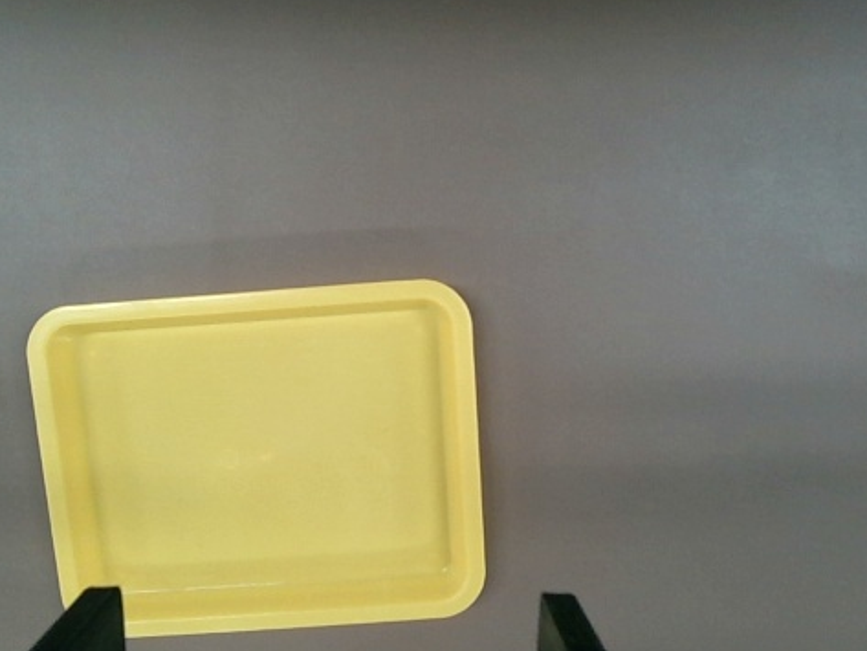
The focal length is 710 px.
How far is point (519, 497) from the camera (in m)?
0.569
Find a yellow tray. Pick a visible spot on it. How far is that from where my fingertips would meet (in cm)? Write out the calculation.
Where the fingertips would meet: at (339, 607), depth ≈ 16.4 cm
Yellow tray: at (255, 459), depth ≈ 56.6 cm
Forward = object depth - fingertip depth = 56.6 - 16.4 = 40.2 cm
Right of the fingertips ≈ -9.3 cm
Down from the fingertips ≈ 2.8 cm
Total distance = √(forward² + right² + down²) = √(40.2² + (-9.3)² + 2.8²) = 41.4 cm
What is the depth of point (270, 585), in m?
0.580
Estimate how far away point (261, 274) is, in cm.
54.7
